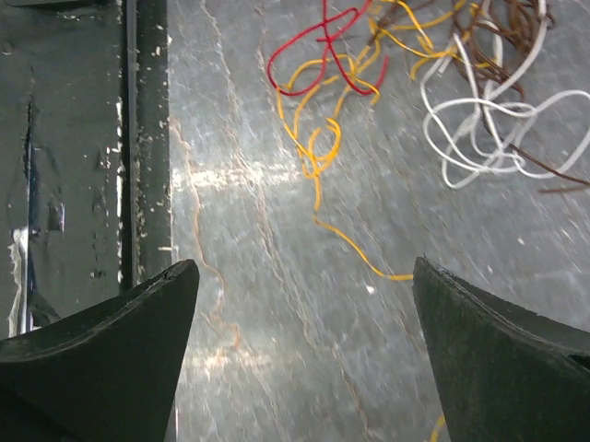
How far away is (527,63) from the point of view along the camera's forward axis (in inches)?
9.51

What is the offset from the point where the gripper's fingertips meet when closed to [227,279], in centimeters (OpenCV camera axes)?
(-4.6, 1.9, 10.2)

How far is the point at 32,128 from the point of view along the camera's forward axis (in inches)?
10.69

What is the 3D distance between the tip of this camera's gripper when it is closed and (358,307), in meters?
0.106

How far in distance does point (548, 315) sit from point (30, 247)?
12.87 inches

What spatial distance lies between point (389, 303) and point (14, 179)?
257mm

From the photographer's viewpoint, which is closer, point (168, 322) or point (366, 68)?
point (168, 322)

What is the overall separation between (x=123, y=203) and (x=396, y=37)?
0.211 m

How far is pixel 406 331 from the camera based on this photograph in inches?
9.38

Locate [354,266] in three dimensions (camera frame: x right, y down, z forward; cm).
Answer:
(3.7, 2.8, 24.6)

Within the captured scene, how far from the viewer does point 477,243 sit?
0.240 m

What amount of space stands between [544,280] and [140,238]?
0.254 meters

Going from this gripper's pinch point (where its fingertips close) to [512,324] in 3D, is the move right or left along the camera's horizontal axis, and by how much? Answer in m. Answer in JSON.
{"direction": "right", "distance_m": 0.043}

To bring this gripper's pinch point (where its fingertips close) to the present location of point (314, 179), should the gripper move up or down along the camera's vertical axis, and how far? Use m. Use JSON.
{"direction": "up", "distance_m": 0.044}

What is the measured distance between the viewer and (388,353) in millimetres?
238

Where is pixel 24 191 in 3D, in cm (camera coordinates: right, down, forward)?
(-17.8, -2.0, 26.6)

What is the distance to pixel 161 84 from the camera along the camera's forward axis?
0.273 metres

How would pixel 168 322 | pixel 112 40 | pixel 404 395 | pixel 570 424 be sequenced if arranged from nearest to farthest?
1. pixel 570 424
2. pixel 168 322
3. pixel 404 395
4. pixel 112 40

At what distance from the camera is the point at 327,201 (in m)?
0.252

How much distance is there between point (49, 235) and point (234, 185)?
0.412 ft

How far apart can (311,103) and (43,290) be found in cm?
21.0

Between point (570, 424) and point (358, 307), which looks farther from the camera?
point (358, 307)

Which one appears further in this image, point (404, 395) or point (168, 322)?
point (404, 395)

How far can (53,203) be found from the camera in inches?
10.48

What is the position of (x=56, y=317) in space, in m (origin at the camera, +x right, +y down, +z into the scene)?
(-0.150, 0.061, 0.255)

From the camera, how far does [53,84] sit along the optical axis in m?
0.275

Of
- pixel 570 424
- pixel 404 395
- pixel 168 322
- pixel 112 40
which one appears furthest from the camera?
pixel 112 40
